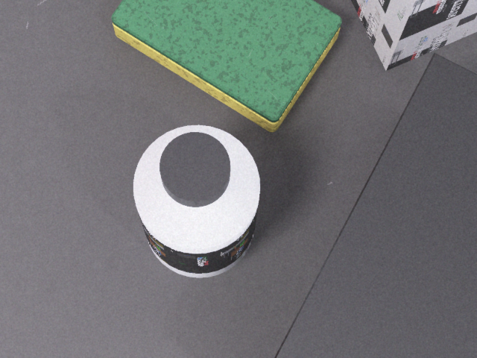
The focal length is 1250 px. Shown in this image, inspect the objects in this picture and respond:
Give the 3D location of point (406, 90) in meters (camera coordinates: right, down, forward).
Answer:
(0.090, -0.047, 0.669)

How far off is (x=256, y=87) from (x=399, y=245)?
133 mm

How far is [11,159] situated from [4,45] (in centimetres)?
6.3

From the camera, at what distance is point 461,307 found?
54.5 centimetres

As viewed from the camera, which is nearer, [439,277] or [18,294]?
[439,277]

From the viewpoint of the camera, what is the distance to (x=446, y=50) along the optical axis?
26.54 inches

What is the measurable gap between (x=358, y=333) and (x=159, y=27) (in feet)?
0.66

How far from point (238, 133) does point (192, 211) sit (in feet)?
0.42

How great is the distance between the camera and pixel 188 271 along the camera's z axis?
628mm

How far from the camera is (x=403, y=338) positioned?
54.2 centimetres

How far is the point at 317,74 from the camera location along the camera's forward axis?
670 millimetres

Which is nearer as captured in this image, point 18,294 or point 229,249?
point 229,249

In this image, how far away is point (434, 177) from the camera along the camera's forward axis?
0.56 meters

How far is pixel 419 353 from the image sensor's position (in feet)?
1.77

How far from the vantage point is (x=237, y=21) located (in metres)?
0.65

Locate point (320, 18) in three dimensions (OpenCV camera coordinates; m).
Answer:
(0.042, -0.083, 0.650)

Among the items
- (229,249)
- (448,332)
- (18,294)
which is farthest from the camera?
(18,294)
